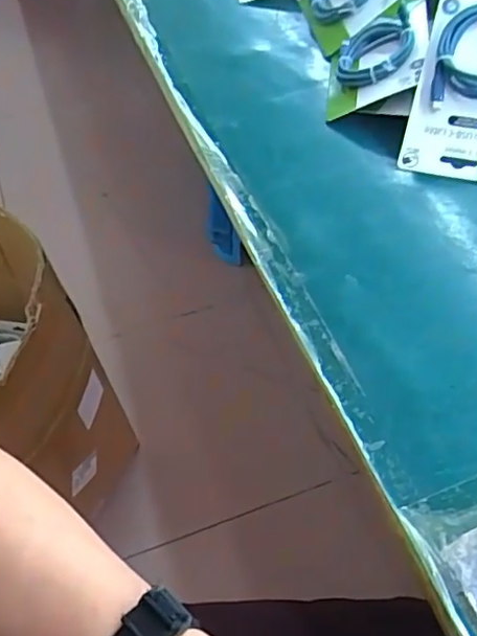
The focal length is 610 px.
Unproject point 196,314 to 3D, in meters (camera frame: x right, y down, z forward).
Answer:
(-0.095, -0.007, 1.378)

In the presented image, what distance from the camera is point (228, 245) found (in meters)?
1.451

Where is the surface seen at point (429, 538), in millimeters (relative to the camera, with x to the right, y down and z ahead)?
(106, 122, 325)

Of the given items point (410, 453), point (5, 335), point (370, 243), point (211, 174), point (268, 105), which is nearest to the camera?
point (410, 453)

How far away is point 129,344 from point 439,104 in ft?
3.267

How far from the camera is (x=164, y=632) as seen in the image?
268mm

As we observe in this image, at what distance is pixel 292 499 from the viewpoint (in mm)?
1092

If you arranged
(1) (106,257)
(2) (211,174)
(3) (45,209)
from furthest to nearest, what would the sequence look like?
(3) (45,209)
(1) (106,257)
(2) (211,174)

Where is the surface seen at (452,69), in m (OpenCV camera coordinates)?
(0.180, -0.208, 0.527)

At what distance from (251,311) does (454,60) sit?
0.846 m

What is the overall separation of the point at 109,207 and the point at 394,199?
4.437ft

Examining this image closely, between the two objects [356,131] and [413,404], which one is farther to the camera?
[356,131]

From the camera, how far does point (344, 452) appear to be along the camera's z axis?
3.724ft

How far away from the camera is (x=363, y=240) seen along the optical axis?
48.2 cm

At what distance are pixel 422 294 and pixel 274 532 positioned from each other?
2.420 ft

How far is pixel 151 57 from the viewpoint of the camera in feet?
2.250

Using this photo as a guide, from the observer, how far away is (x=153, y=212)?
1.668 meters

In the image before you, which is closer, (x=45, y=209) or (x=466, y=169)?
(x=466, y=169)

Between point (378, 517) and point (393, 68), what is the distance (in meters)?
0.747

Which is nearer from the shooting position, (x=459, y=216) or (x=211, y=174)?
(x=459, y=216)

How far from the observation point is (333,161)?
551mm

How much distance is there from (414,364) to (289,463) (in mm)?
792

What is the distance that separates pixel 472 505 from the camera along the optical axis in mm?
336
